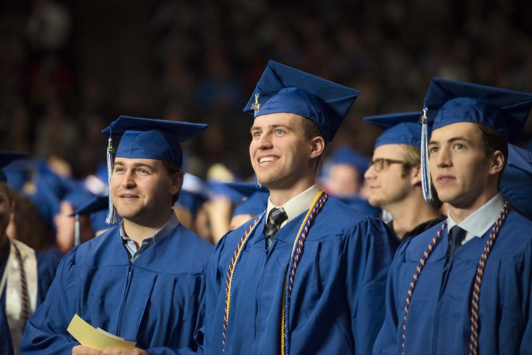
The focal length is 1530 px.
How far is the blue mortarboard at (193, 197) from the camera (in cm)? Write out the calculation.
Edge pixels: (198, 177), (189, 211)
Actual size: about 29.4 cm
Size in the image = sqrt((198 - 189)^2 + (211 - 177)^2) = 35 px
Distance = focal length * actual size / size in the image = 1530 * 29.4 / 35 = 1285.2 cm
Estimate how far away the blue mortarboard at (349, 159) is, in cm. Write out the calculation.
Edge pixels: (331, 155), (368, 166)
Actual size: about 33.1 cm
Size in the image = sqrt((368 - 331)^2 + (166 - 155)^2) = 39 px
Distance = focal length * actual size / size in the image = 1530 * 33.1 / 39 = 1298.5 cm
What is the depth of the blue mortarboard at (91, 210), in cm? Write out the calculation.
Edge pixels: (107, 195), (79, 237)
Actual size: about 29.5 cm
Size in the image = sqrt((107 - 79)^2 + (237 - 195)^2) = 50 px
Distance = focal length * actual size / size in the image = 1530 * 29.5 / 50 = 902.7 cm
